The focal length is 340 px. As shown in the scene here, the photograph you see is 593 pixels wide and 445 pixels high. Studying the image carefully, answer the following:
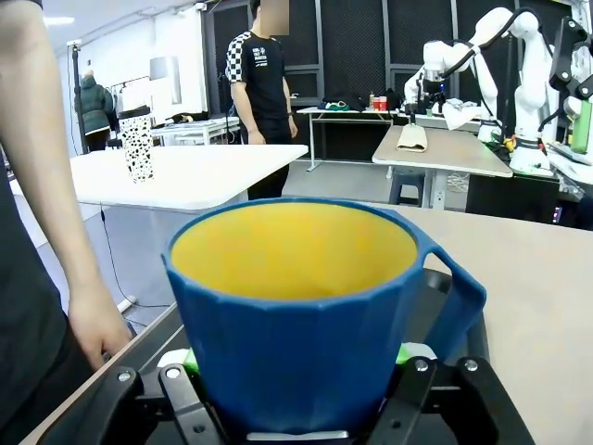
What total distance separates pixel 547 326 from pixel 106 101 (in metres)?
5.107

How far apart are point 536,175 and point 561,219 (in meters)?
1.109

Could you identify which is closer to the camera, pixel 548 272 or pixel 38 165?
pixel 38 165

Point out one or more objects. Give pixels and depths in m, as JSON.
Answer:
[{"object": "mug", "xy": [301, 311], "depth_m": 0.065}]

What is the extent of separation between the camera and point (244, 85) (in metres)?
1.636

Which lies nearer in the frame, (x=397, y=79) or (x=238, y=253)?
(x=238, y=253)

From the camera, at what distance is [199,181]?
76.0 cm

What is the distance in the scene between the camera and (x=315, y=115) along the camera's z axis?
3.793 metres

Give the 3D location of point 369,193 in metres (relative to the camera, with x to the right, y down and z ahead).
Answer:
(0.718, -0.342, 3.223)

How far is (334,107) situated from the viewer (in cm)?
371.4

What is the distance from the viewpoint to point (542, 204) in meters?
1.226

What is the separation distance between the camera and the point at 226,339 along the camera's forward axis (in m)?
0.073

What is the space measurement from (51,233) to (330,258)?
293mm

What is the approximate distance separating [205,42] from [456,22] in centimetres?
364.8

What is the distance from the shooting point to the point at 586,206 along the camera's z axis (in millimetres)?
1620

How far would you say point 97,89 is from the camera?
3728 millimetres

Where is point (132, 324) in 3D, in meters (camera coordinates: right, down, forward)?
(-0.834, 0.494, 1.533)
